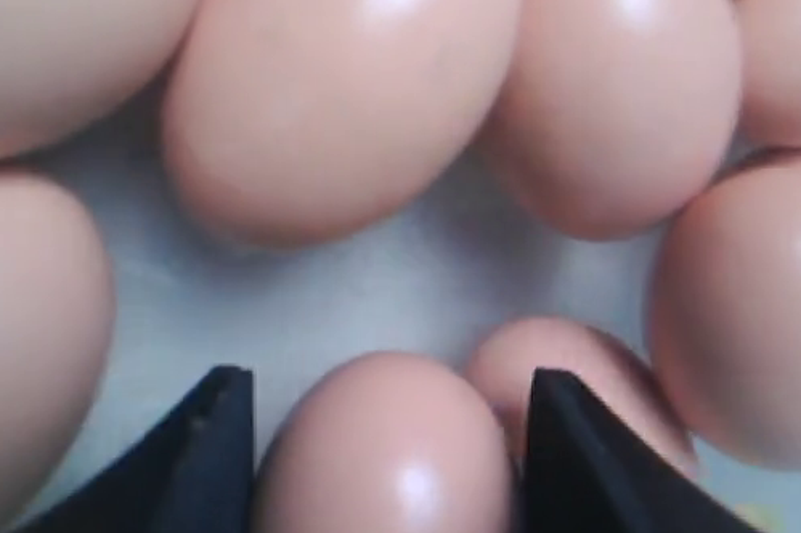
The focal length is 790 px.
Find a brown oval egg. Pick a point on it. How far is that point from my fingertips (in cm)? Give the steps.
Where the fingertips would meet: pixel (395, 424), depth ≈ 12.0 cm
Brown oval egg: pixel (386, 508), depth ≈ 9.8 cm
Forward = object depth - fingertip depth = 9.8 - 12.0 = -2.2 cm
Right of the fingertips ≈ -0.1 cm
Down from the fingertips ≈ 0.4 cm
Distance = sqrt(forward^2 + right^2 + down^2) = sqrt((-2.2)^2 + (-0.1)^2 + 0.4^2) = 2.2 cm
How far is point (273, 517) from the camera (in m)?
0.10
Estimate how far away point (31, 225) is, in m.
0.09
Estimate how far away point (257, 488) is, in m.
0.11
